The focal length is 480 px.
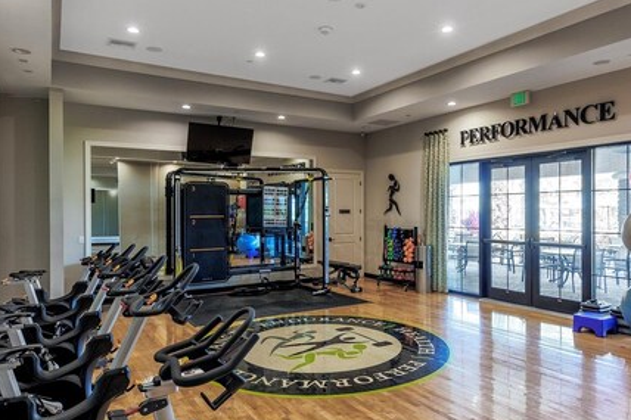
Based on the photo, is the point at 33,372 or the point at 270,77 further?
the point at 270,77

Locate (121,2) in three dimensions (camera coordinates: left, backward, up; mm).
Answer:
(1990, -5208, 2119)

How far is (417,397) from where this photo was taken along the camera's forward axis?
3.83 m

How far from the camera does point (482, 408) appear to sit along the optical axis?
11.7 ft

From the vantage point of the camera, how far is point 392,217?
33.3 ft

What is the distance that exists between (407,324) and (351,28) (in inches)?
149

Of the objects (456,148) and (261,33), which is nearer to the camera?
(261,33)

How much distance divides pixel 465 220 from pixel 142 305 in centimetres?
702

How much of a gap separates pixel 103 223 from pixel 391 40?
37.4 ft

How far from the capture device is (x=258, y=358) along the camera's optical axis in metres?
4.91

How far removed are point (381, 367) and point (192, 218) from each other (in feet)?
16.3

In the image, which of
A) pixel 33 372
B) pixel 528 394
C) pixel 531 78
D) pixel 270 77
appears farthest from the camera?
pixel 270 77

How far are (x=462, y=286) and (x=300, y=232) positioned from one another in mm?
3336

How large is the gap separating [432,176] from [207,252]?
4.37 meters

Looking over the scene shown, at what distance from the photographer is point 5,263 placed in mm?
7236

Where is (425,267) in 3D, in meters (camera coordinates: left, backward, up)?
(-2.09, -9.02, -1.10)

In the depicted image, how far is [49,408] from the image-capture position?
7.48ft

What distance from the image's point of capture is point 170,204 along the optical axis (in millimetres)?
8742

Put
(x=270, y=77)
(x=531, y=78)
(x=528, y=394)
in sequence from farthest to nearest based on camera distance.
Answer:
(x=270, y=77) > (x=531, y=78) > (x=528, y=394)

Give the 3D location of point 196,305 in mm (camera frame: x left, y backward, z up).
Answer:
(624, -2512, -509)

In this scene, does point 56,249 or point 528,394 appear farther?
point 56,249

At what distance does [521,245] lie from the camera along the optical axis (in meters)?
7.68

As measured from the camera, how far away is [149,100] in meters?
7.84
